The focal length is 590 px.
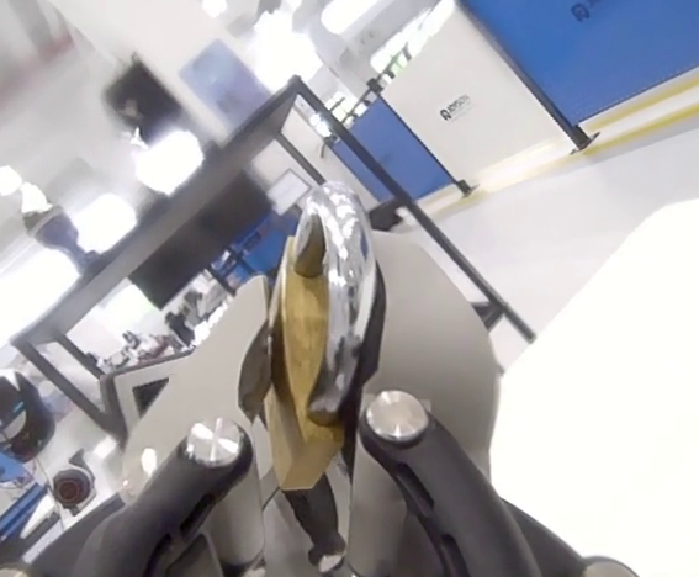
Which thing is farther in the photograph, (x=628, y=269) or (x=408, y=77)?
(x=408, y=77)

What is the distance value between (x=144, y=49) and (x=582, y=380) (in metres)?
3.229

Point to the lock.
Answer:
(305, 398)

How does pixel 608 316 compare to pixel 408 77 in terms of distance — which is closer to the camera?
pixel 608 316

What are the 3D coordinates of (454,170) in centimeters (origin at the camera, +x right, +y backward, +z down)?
(79.9, -457.0, -89.8)

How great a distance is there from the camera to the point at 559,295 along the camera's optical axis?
7.830ft

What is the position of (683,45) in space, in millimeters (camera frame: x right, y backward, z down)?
(1466, -2599, -1068)

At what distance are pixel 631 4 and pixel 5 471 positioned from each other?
3.154m

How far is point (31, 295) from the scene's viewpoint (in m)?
6.228

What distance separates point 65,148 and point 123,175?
25.59 inches

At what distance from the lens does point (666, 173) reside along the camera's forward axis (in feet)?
7.821

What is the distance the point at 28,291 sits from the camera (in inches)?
245.93

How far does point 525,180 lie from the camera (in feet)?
13.032

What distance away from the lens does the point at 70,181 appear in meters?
5.987

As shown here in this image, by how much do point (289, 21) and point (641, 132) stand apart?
4.446 metres

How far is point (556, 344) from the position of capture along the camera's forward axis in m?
0.602

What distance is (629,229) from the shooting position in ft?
7.609
